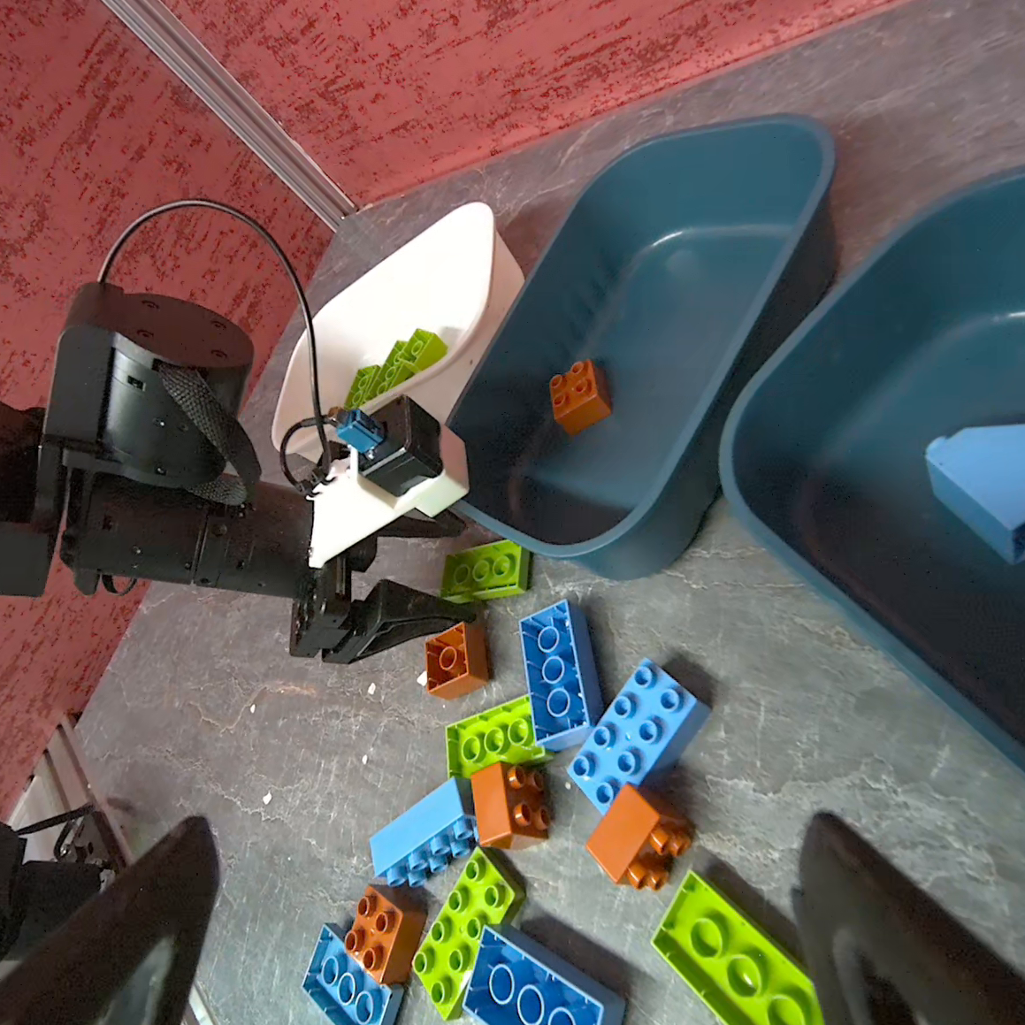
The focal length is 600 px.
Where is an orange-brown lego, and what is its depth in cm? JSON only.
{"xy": [645, 834], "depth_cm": 23.6}
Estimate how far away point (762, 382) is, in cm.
24.5
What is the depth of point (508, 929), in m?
0.28
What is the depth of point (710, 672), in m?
0.28
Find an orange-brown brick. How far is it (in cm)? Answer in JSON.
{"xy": [509, 790], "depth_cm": 28.5}
